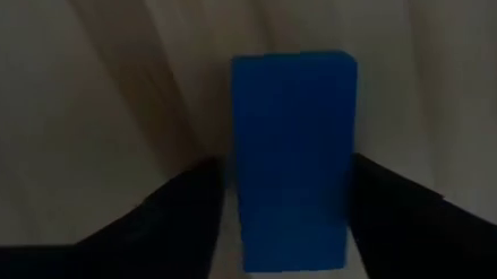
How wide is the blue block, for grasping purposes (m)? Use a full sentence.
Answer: Edge to edge, the blue block spans 0.027 metres.
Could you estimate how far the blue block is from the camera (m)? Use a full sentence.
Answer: Looking through the camera, the blue block is about 0.081 metres away.
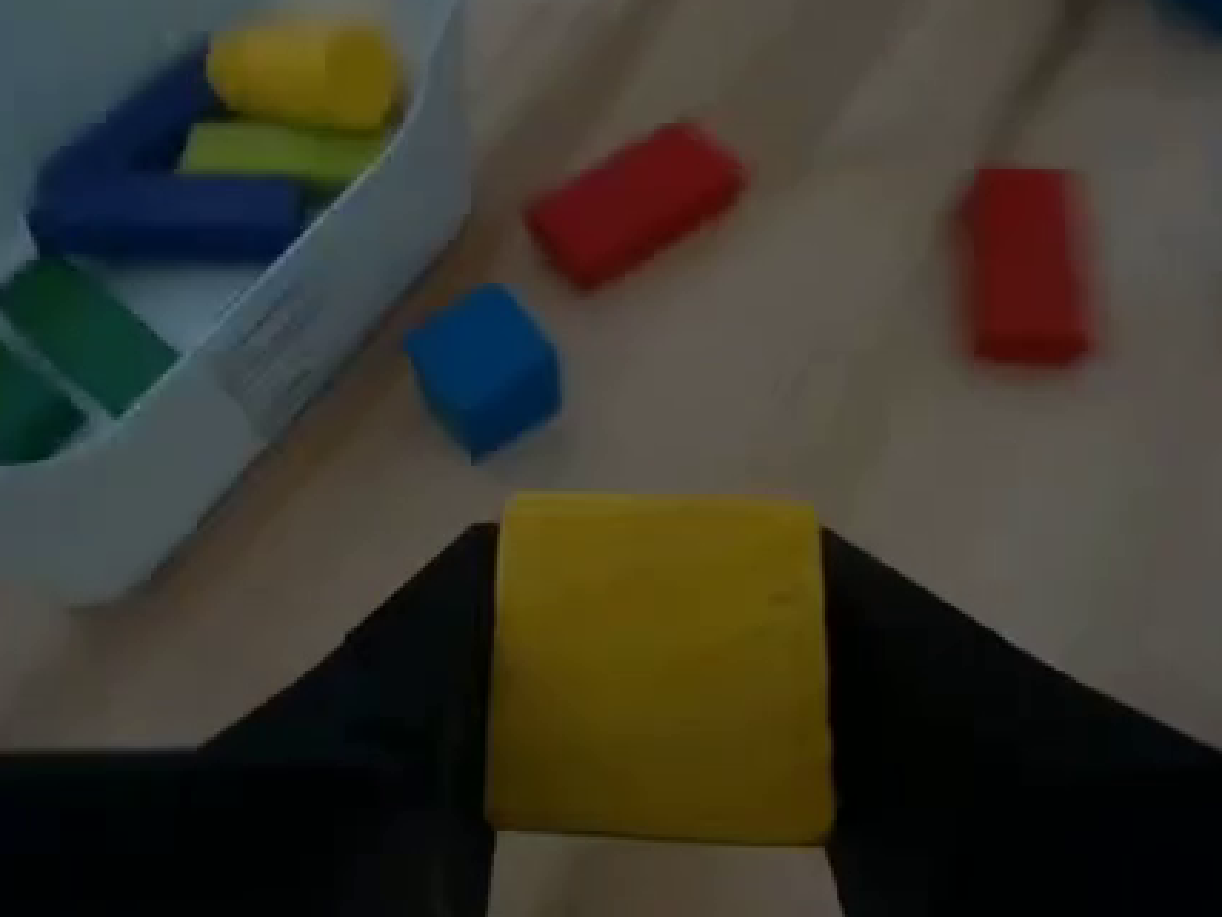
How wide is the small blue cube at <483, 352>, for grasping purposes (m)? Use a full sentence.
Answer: Edge to edge, the small blue cube at <483, 352> spans 0.034 metres.
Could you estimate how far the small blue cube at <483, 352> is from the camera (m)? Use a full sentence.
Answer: Looking through the camera, the small blue cube at <483, 352> is about 0.234 metres away.
